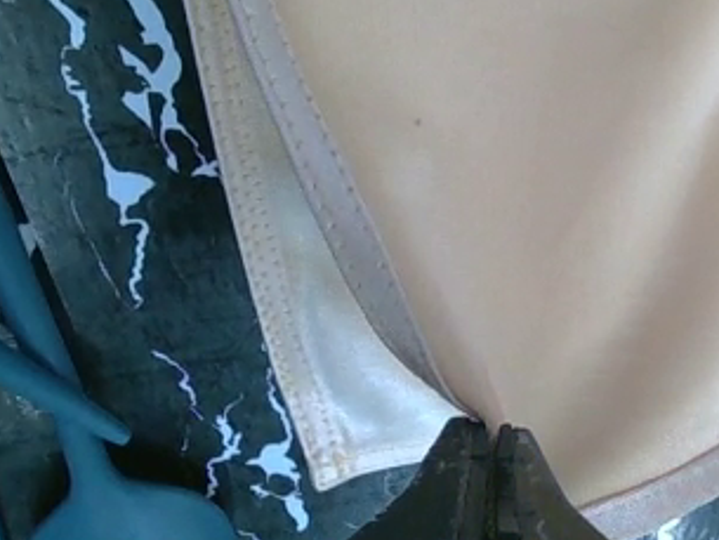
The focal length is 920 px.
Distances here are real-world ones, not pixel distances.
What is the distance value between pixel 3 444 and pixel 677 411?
0.486ft

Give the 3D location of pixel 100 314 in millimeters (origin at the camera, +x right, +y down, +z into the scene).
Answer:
(-49, 9, 189)

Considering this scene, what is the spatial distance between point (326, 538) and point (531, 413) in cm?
6.0

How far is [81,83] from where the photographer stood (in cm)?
17.0

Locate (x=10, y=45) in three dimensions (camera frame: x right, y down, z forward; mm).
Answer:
(-57, -37, 166)

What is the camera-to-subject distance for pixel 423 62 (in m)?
0.174

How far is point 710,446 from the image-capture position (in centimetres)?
22.1

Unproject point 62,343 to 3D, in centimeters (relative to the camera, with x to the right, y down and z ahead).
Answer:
(-5.6, 1.4, 18.5)

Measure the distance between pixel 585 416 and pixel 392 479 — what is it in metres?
0.048

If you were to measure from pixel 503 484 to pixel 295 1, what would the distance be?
96 millimetres

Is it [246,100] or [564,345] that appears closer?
[246,100]

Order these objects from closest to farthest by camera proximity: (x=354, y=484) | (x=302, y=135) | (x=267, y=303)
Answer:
1. (x=302, y=135)
2. (x=267, y=303)
3. (x=354, y=484)

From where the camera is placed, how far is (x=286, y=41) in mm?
167

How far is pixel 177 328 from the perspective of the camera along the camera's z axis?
193 millimetres

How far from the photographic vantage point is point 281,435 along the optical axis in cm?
20.8

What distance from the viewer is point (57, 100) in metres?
0.171

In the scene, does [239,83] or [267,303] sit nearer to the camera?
[239,83]

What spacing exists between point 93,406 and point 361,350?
0.053 m

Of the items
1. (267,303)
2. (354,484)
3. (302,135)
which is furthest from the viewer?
(354,484)

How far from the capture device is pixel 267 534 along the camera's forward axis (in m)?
0.219

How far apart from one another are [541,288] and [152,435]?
88 mm

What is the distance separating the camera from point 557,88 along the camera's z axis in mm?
181
